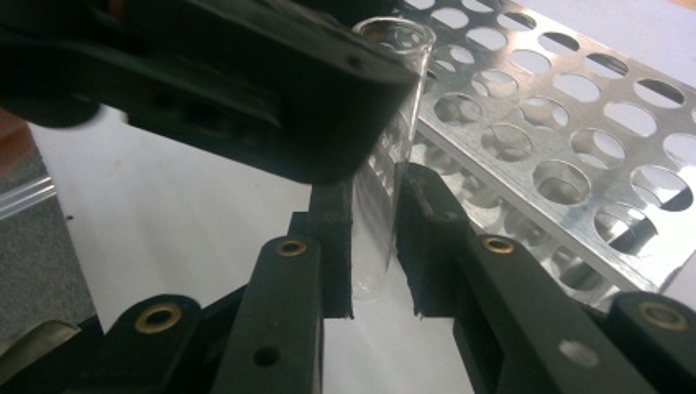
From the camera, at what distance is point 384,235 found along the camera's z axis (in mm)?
99

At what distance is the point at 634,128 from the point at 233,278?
183mm

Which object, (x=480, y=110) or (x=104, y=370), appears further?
(x=480, y=110)

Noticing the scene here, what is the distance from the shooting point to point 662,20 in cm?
29.5

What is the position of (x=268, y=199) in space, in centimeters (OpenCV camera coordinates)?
(-4.5, 0.1, 20.6)

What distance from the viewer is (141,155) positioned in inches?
8.97

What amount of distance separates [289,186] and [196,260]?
2.57 inches

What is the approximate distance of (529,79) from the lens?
0.148m

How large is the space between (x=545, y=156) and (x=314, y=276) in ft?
0.329

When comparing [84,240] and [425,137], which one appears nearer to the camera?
[425,137]

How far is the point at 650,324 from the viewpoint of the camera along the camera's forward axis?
0.187ft

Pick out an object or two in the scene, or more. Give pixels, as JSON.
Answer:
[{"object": "clear glass test tube", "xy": [376, 217]}]

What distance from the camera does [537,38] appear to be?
6.50 inches

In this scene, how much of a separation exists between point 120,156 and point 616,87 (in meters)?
0.269

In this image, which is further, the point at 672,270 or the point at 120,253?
the point at 120,253

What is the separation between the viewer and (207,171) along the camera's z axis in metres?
0.219

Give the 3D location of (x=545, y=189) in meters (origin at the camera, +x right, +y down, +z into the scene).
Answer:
(0.066, -0.003, 0.118)

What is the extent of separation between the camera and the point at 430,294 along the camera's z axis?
8.2 centimetres
